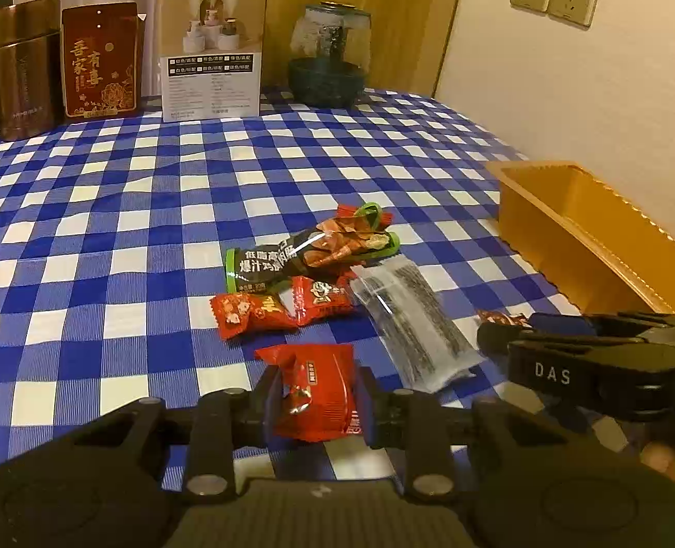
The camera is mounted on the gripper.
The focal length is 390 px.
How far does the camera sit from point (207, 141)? 408 mm
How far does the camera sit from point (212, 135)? 422 mm
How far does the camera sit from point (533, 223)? 295 mm
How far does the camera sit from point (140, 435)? 70 mm
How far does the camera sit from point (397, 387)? 206 mm
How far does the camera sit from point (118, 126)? 416 mm
